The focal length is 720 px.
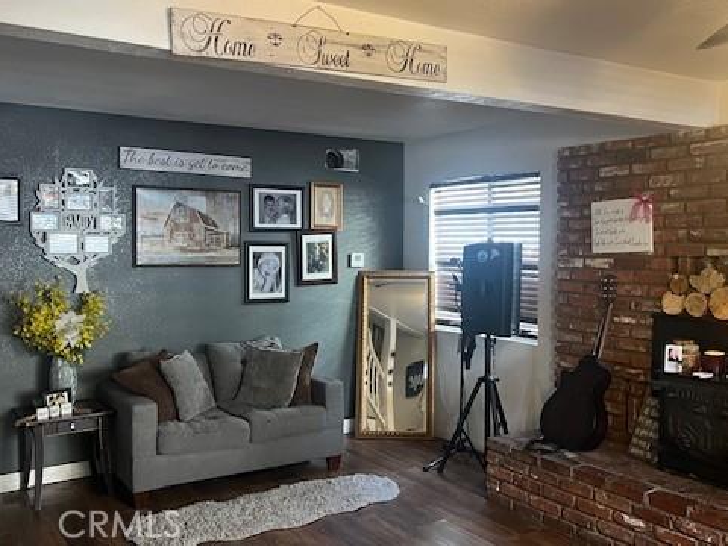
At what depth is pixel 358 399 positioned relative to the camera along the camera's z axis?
5.49m

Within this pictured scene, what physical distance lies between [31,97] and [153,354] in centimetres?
169

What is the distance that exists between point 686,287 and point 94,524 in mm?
3328

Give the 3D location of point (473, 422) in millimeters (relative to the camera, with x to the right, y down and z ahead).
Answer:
(781, 1060, 5122)

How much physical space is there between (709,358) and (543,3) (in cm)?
198

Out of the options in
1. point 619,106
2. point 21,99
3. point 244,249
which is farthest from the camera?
point 244,249

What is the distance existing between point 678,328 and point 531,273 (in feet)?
3.89

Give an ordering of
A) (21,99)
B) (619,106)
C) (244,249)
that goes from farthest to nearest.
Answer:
(244,249)
(21,99)
(619,106)

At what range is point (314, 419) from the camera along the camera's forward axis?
4603 millimetres

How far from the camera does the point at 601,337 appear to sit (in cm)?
404

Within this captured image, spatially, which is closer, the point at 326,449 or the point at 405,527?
the point at 405,527

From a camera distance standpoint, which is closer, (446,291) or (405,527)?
(405,527)

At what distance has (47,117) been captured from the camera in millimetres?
4384

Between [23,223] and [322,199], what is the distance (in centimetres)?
205

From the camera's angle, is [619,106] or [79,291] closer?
[619,106]

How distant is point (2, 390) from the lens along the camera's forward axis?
170 inches

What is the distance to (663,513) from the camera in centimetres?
319

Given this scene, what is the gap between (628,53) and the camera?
10.1ft

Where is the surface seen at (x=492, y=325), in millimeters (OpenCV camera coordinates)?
(805, 329, 4528)

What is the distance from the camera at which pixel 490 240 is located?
503 centimetres

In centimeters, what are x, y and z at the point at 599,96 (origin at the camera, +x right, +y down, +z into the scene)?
(106, -79, 323)

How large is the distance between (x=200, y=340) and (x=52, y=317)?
40.2 inches

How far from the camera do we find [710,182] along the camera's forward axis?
3.61 metres
